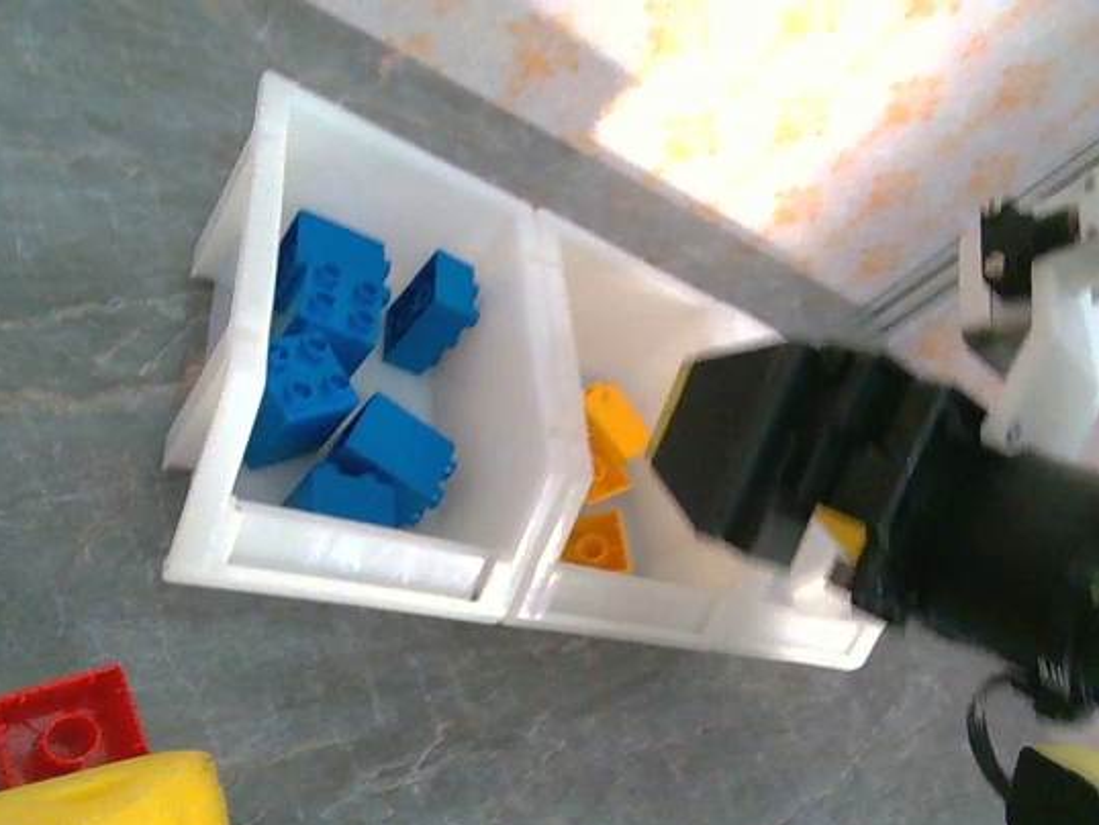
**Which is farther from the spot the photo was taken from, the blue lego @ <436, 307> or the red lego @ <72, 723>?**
The blue lego.

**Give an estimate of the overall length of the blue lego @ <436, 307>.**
57 millimetres.

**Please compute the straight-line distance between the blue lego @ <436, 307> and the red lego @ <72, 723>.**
201 millimetres.

